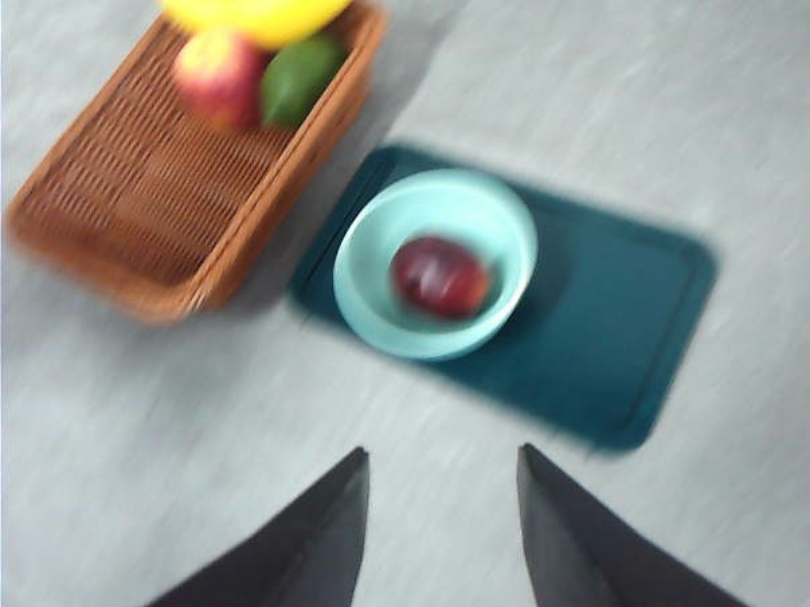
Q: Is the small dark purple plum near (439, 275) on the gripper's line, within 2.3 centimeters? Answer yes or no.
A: No
